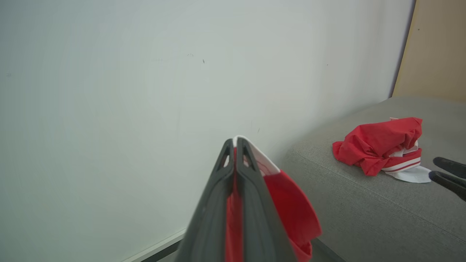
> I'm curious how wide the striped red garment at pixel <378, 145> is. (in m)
0.109 m
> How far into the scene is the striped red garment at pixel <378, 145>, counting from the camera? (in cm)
39.1 cm
